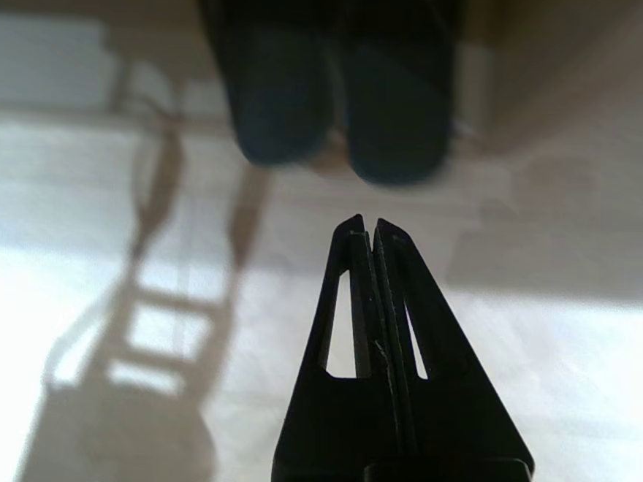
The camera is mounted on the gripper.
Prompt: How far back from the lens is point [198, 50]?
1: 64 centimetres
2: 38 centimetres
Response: 2: 38 centimetres

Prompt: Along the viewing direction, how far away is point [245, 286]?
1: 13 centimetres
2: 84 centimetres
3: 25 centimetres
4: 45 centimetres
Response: 4: 45 centimetres

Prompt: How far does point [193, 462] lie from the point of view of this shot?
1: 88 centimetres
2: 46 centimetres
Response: 2: 46 centimetres

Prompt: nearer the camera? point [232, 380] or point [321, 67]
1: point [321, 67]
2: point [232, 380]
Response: 1: point [321, 67]

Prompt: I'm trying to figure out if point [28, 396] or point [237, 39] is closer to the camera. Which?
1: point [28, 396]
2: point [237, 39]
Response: 2: point [237, 39]

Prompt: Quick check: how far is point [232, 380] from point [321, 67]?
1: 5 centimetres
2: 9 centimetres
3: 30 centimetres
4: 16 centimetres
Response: 3: 30 centimetres

